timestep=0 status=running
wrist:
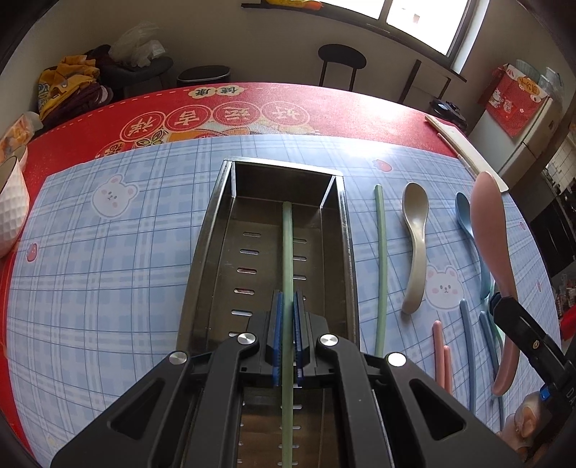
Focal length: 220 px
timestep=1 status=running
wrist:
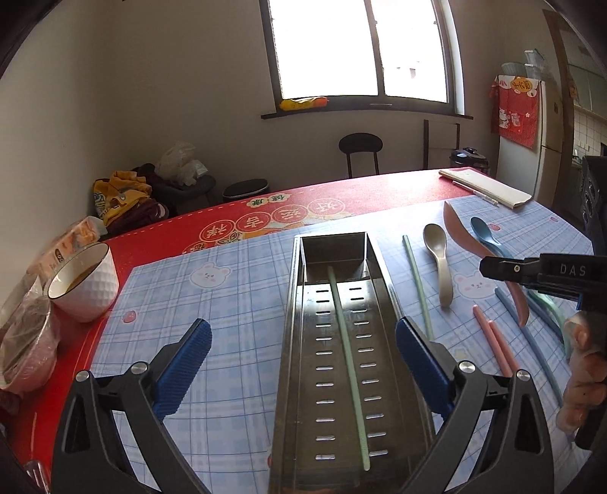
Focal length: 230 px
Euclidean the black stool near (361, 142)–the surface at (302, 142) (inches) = 12.5
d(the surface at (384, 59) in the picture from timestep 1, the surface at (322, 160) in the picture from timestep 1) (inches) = 35.2
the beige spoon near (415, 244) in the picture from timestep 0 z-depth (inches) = 7.0
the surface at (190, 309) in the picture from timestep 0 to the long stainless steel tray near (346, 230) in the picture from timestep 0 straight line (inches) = 4.2
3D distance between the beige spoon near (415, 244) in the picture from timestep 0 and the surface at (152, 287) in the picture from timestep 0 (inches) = 8.8
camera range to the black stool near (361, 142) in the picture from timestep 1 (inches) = 44.8
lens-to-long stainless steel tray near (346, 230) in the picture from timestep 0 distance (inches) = 5.7
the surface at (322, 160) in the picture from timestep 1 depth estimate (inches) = 48.4
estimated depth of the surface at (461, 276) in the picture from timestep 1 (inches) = 9.6
